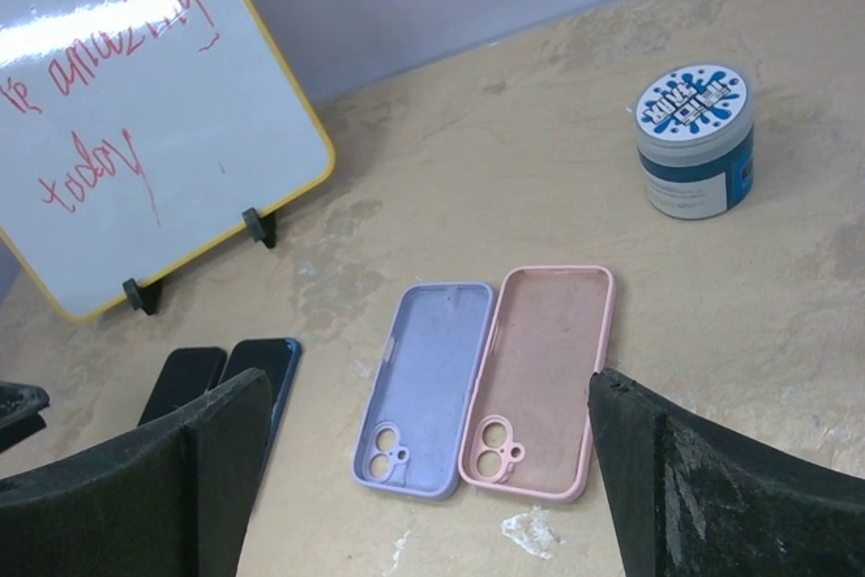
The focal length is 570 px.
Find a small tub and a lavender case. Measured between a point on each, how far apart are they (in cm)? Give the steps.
Small tub: pixel (696, 120), depth: about 31.1 cm
Lavender case: pixel (411, 427), depth: about 37.4 cm
Difference across the image: about 24.1 cm
Depth difference = 37.4 - 31.1 = 6.3 cm
Total distance = sqrt(difference across the image^2 + depth difference^2) = sqrt(24.1^2 + 6.3^2) = 24.9 cm
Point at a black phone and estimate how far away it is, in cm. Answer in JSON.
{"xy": [184, 381], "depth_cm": 49.8}
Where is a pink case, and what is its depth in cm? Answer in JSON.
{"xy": [527, 424], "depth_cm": 34.3}
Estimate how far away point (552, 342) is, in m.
0.362
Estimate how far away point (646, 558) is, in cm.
10.9
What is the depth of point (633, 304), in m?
0.351
